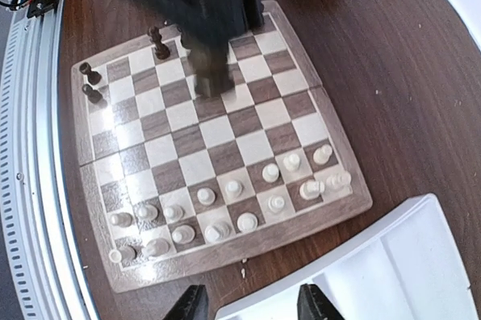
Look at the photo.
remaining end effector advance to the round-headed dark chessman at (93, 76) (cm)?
About 23.1cm.

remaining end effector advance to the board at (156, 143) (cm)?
About 19.1cm.

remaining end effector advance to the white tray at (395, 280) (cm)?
About 11.8cm.

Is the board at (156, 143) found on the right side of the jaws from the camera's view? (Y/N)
N

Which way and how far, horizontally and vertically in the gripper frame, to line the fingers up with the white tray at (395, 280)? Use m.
Go 0.167m right and 0.152m down.

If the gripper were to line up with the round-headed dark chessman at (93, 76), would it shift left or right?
Left, as far as I can tell.

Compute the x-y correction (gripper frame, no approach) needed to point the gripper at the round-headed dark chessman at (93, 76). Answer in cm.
Move the gripper 18.8cm left and 5.8cm up.

